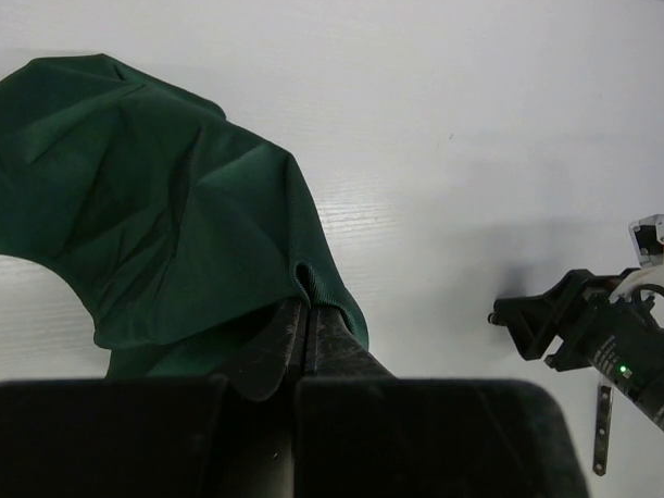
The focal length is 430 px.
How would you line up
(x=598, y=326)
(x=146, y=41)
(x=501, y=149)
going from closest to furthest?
(x=146, y=41) < (x=598, y=326) < (x=501, y=149)

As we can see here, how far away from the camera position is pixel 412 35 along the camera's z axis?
1.339 ft

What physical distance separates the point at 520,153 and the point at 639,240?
172mm

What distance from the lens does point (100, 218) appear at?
29.1 centimetres

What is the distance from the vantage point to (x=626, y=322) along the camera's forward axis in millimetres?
340

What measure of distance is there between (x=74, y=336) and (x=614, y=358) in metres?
0.414

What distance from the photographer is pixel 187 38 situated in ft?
1.067

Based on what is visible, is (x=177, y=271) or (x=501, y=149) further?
(x=501, y=149)

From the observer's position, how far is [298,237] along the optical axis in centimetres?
17.6

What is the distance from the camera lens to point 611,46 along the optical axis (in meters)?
0.527

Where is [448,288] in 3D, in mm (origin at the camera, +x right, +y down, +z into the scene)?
(119, 41, 436)

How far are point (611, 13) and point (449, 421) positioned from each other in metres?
0.670

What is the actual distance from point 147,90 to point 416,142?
0.795 feet

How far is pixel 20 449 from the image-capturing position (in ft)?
0.099

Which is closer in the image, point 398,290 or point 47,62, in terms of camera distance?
point 47,62

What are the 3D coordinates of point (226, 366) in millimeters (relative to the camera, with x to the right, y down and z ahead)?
(-21, 23, 82)

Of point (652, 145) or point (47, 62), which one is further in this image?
point (652, 145)

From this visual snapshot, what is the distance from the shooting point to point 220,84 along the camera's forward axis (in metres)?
0.336

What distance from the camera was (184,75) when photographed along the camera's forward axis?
1.066ft

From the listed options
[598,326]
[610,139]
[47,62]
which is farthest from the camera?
[610,139]

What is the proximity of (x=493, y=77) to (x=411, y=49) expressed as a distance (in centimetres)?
10.6

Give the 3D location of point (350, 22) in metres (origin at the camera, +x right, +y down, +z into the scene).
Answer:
(0.016, -0.203, 0.381)

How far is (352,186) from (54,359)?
0.885 ft
